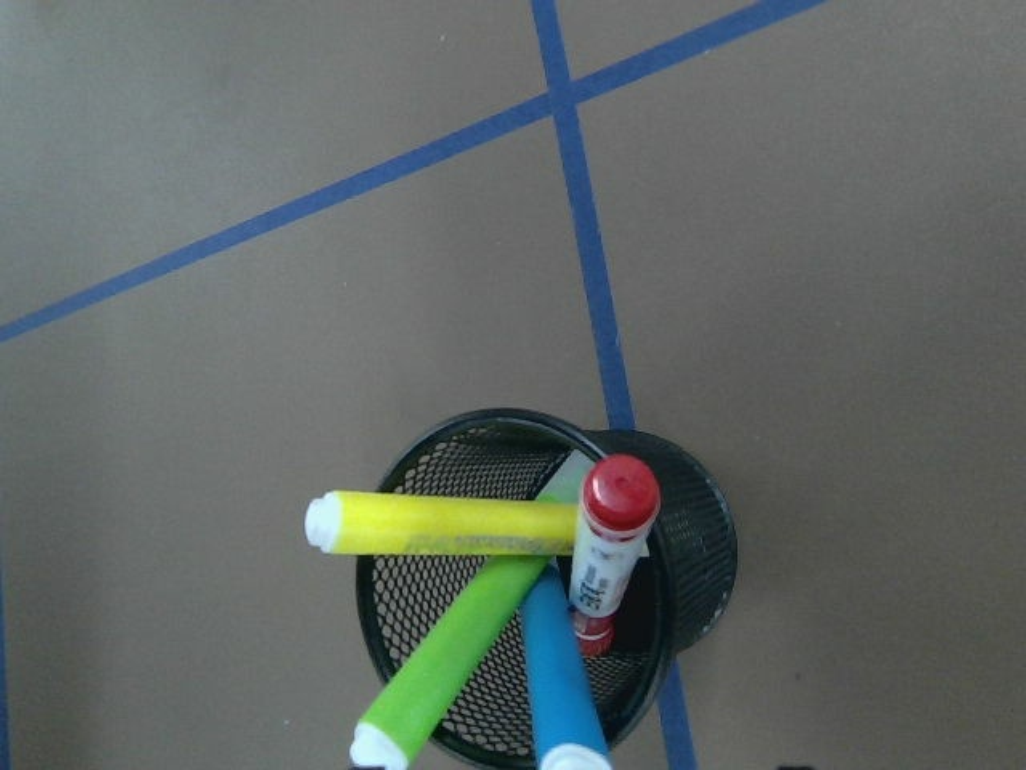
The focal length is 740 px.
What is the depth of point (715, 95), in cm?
26.9
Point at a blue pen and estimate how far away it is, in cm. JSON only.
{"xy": [568, 730], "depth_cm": 14.4}
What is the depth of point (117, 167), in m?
0.42
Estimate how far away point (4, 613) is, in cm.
43.3
